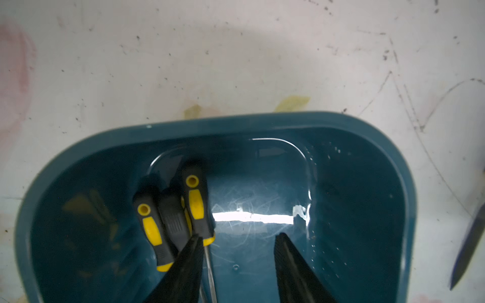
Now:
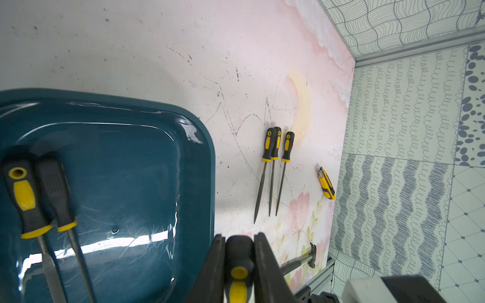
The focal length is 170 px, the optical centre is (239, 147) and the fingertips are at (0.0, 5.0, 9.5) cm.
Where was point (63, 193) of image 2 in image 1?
[184, 232]
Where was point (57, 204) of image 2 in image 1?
[179, 244]
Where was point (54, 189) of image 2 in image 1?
[176, 229]
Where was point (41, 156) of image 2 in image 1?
[165, 187]
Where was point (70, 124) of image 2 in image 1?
[183, 149]
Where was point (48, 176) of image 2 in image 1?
[169, 216]
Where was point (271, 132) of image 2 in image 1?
out of view
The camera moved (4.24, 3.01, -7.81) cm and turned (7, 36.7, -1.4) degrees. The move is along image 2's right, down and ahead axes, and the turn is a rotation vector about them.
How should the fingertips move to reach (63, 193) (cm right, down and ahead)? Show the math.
Match in image 1: (184, 232)
Lens distortion: small
With the camera's turn undone = (184, 232) rotated by (-7, -36.7, 1.4) degrees = (-27, 330)
Shift in y = 330 - 193 = 137 px
Pixels from centre = 330 - 147 = 183 px
Depth = (focal length · move down - pixels from centre · move ahead) / shift = (170 · 3.01 - 183 · (-7.81)) / 137 = (511.7 - (-1429.23)) / 137 = 1940.93 / 137 = 14.2 cm
Right of the camera ≈ -14.7 cm
Down from the camera ≈ 3.6 cm
From the fingertips = (right, down, depth) - fingertips = (-14.7, 3.6, 14.2) - (0.0, 5.0, 9.5) = (-14.7, -1.4, 4.7) cm
Between the fingers? no
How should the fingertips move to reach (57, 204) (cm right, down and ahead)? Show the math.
Match in image 1: (179, 244)
Lens distortion: small
With the camera's turn undone = (179, 244) rotated by (-7, -36.7, 1.4) degrees = (-48, 362)
Shift in y = 362 - 204 = 158 px
Pixels from centre = 362 - 147 = 215 px
Depth = (focal length · move down - pixels from centre · move ahead) / shift = (170 · 3.01 - 215 · (-7.81)) / 158 = (511.7 - (-1679.15)) / 158 = 2190.85 / 158 = 13.9 cm
Right of the camera ≈ -14.8 cm
Down from the camera ≈ 4.4 cm
From the fingertips = (right, down, depth) - fingertips = (-14.8, 4.4, 13.9) - (0.0, 5.0, 9.5) = (-14.8, -0.6, 4.4) cm
Between the fingers? no
